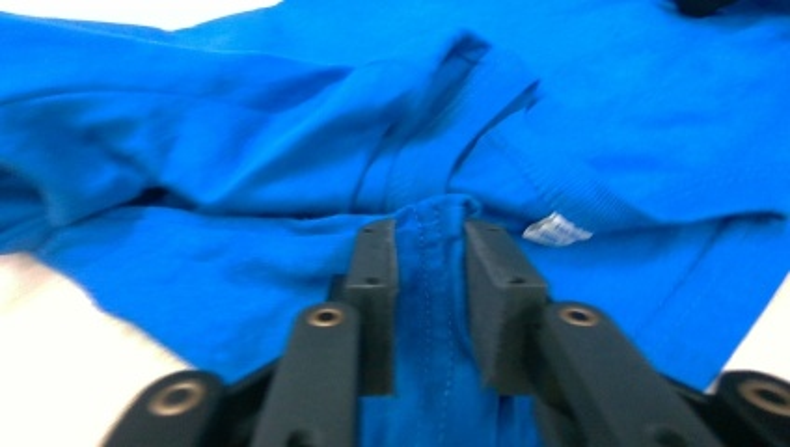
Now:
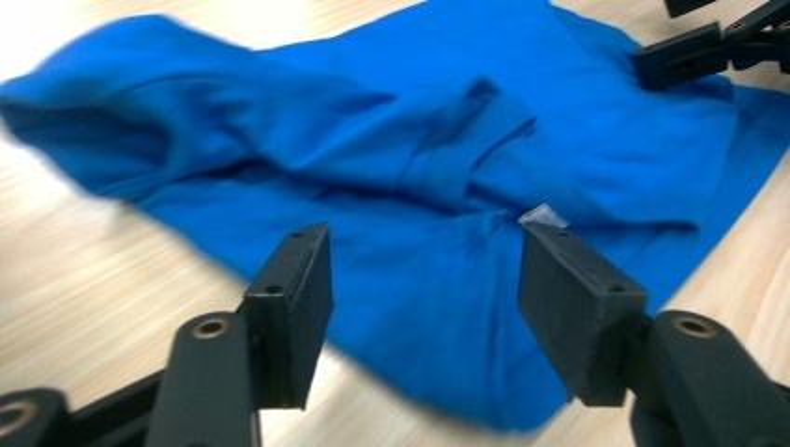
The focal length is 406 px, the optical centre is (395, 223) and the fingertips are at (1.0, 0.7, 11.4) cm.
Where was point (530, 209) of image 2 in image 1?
[538, 220]
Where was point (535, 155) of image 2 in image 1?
[538, 136]
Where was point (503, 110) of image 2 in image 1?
[496, 74]
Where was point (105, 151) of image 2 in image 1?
out of view
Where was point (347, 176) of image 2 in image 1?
[281, 201]
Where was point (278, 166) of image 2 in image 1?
[188, 200]
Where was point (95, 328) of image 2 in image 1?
out of view
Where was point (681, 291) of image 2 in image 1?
[767, 309]
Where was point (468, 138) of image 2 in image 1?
[448, 123]
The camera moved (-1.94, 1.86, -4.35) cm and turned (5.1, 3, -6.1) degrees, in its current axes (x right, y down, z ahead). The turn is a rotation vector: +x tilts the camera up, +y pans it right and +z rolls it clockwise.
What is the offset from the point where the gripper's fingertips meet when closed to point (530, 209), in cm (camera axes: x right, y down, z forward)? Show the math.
In image 1: (538, 220)
Lens distortion: small
Without the rotation = (538, 220) rotated by (-5.1, -3, 6.1) degrees = (513, 270)
Parallax in y = 270 − 209 = 61 px
Pixels from centre = 270 − 223 = 47 px
Depth = (focal length × move down − pixels from centre × move ahead) / parallax = (406 × 1.86 − 47 × (-4.35)) / 61 = (755.16 − (-204.45)) / 61 = 959.61 / 61 = 15.7 cm
Right of the camera = (x − centre x) × depth / focal length = (530 − 395) × 15.7 / 406 = 5.2 cm
Down from the camera = (y − centre y) × depth / focal length = (209 − 223) × 15.7 / 406 = -0.5 cm
From the fingertips = (right, down, depth) − fingertips = (5.2, -0.5, 15.7) − (1.0, 0.7, 11.4) = (4.2, -1.2, 4.3) cm
Between the fingers? no
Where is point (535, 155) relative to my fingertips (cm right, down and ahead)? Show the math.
In image 1: (538, 136)
Lens distortion: small
Without the rotation = (538, 136) rotated by (-5.1, -3, 6.1) degrees = (519, 188)
Parallax in y = 188 − 155 = 33 px
Pixels from centre = 188 − 223 = -35 px
Depth = (focal length × move down − pixels from centre × move ahead) / parallax = (406 × 1.86 − (-35) × (-4.35)) / 33 = (755.16 − 152.25) / 33 = 602.91 / 33 = 18.3 cm
Right of the camera = (x − centre x) × depth / focal length = (535 − 395) × 18.3 / 406 = 6.3 cm
Down from the camera = (y − centre y) × depth / focal length = (155 − 223) × 18.3 / 406 = -3.1 cm
From the fingertips = (right, down, depth) − fingertips = (6.3, -3.1, 18.3) − (1.0, 0.7, 11.4) = (5.3, -3.8, 6.9) cm
Between the fingers? no
